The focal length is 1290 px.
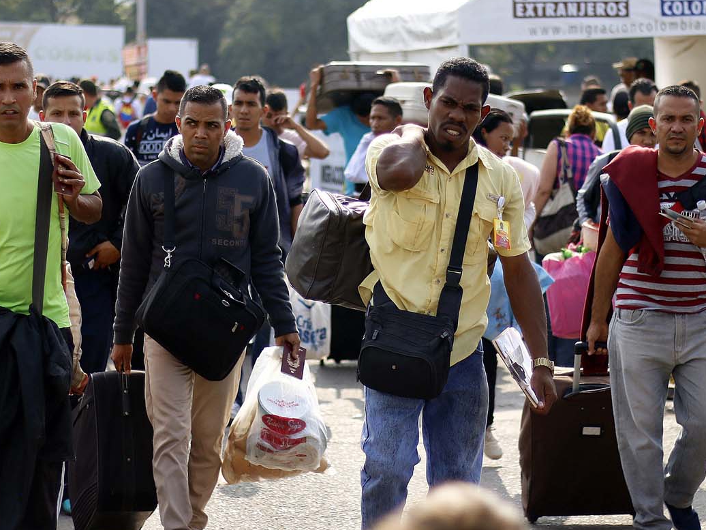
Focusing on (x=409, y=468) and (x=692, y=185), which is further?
(x=692, y=185)

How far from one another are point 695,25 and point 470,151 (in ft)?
33.3

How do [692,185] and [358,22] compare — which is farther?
[358,22]

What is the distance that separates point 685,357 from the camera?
5598 mm

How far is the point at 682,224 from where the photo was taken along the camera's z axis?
5448mm

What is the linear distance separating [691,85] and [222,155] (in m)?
6.18

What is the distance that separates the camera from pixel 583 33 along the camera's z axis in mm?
13533

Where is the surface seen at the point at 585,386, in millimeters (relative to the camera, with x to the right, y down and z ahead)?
(1096, 574, 6118)

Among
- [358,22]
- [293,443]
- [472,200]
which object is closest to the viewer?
[472,200]

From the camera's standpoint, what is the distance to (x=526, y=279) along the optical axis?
4575 millimetres

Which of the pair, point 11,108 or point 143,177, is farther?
point 143,177

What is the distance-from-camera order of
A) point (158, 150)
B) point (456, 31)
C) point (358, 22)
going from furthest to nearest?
point (358, 22), point (456, 31), point (158, 150)

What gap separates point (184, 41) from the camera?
50447 mm

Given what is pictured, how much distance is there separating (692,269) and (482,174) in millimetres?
1539

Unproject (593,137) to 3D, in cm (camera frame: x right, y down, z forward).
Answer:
(196, -104, 1055)

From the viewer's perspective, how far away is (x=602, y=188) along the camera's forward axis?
19.2ft

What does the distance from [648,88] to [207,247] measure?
6.74 m

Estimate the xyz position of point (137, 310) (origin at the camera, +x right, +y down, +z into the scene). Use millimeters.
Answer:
(-912, 190, 5419)

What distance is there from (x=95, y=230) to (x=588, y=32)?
27.7 ft

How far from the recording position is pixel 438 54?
14.0m

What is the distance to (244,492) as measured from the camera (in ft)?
22.4

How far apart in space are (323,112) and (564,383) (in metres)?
6.26

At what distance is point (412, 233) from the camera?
173 inches
